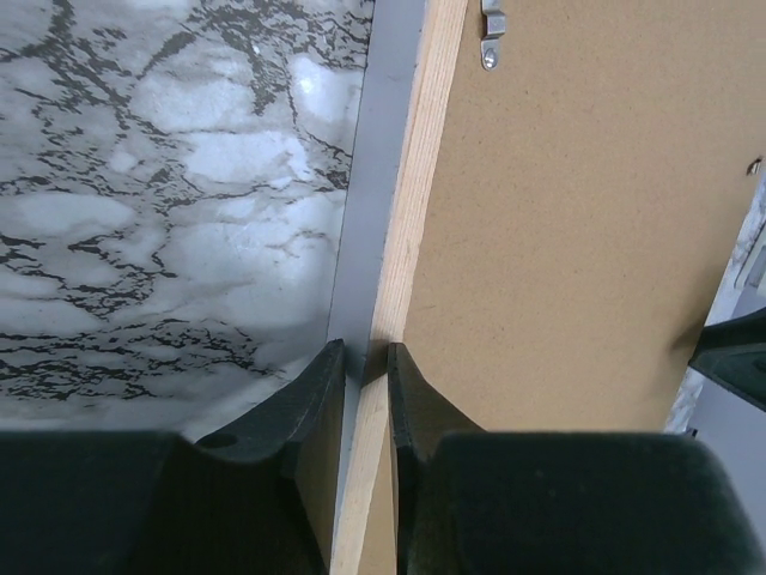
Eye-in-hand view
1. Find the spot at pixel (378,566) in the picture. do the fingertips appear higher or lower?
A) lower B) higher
B)
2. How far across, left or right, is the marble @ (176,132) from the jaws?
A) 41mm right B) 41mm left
B)
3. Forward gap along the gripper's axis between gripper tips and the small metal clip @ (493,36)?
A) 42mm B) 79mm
B)
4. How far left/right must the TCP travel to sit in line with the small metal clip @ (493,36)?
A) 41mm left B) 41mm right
B)
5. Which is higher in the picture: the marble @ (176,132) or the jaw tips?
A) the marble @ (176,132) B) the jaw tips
A)
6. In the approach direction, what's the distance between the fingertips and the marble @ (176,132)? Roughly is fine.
14mm
